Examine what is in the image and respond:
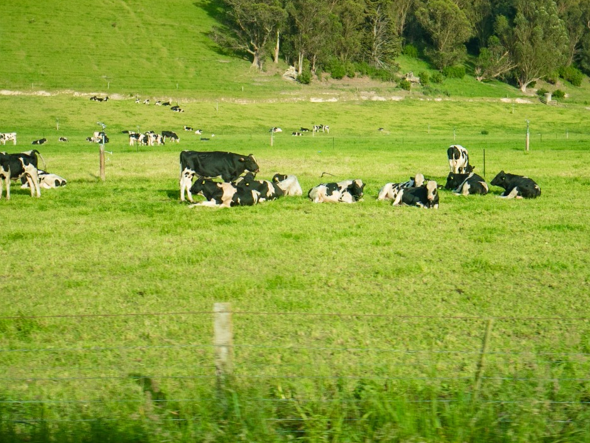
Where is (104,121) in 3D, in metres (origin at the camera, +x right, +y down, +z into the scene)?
(-13.21, -6.97, 53.69)

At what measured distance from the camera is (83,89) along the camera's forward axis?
67.2 m

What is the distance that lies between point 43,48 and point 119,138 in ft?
119

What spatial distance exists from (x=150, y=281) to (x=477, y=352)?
612 centimetres

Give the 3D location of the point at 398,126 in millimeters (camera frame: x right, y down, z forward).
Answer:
(8235, -7447, 58211)

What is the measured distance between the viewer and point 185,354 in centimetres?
771

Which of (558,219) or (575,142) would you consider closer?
(558,219)

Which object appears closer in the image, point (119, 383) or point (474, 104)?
point (119, 383)

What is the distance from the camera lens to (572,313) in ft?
29.8

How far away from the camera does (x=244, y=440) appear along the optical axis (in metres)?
5.12

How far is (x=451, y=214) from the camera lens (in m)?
17.8

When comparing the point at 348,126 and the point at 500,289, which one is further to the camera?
the point at 348,126

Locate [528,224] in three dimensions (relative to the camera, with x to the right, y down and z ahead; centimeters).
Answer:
(512, 6, 1586)

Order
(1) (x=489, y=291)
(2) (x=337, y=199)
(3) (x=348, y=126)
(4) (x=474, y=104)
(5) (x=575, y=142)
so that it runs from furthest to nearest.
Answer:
1. (4) (x=474, y=104)
2. (3) (x=348, y=126)
3. (5) (x=575, y=142)
4. (2) (x=337, y=199)
5. (1) (x=489, y=291)

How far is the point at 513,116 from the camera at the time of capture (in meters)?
68.5

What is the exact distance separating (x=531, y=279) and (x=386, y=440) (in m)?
6.55

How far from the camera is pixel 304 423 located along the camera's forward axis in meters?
5.42

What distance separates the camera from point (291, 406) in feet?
18.6

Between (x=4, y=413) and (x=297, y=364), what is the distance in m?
2.62

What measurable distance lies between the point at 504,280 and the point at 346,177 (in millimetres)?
14608

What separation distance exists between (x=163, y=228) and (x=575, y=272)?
8.47 meters

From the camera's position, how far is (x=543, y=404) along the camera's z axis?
5.56 meters

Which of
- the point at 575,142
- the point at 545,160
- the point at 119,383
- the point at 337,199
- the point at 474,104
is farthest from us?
the point at 474,104
